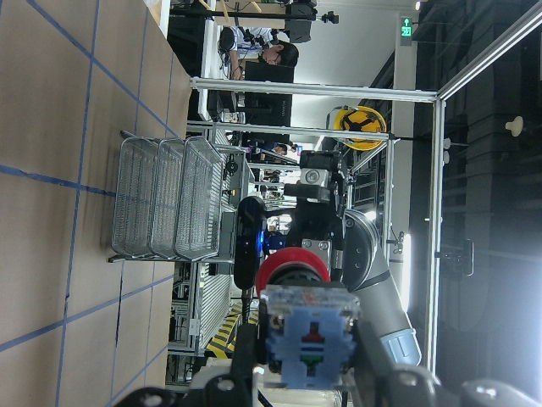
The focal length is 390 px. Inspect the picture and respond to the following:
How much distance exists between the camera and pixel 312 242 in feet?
0.880

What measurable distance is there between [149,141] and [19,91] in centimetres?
39.2

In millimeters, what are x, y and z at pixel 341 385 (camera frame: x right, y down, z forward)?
(20, 53, 116)

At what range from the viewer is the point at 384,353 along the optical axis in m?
0.117

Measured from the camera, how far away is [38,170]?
0.589 meters

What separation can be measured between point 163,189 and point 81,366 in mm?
404

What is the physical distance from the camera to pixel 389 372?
10.8cm

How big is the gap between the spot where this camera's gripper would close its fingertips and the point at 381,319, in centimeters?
28.5

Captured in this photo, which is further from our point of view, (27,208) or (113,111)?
(113,111)

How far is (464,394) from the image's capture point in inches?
3.99

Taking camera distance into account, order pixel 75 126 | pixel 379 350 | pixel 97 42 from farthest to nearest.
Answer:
pixel 97 42 > pixel 75 126 > pixel 379 350

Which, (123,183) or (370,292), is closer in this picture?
(370,292)

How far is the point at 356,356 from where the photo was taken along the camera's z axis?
0.125 metres

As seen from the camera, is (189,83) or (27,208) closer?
(27,208)

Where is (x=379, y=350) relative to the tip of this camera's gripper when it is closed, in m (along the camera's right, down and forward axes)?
(0.020, -0.014, -0.042)

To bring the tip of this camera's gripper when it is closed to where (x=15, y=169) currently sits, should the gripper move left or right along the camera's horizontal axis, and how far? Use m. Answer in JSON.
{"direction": "left", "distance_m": 0.366}

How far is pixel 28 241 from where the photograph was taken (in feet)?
1.890

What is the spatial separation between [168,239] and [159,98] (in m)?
0.443

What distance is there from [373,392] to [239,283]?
25.2 cm

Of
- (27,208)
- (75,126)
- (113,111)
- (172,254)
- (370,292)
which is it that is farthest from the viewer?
(172,254)

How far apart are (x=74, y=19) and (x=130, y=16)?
0.830 feet

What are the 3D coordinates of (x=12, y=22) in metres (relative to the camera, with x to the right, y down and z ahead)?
(-0.341, -0.239, 0.510)

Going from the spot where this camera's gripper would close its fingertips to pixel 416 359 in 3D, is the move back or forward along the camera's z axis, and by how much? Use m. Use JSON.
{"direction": "forward", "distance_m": 0.265}

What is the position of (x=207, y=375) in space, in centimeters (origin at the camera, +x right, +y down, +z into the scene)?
(-1.9, 5.0, 11.6)

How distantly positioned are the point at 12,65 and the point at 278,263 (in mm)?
516

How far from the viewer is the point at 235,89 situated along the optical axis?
1.492m

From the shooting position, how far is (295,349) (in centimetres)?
12.9
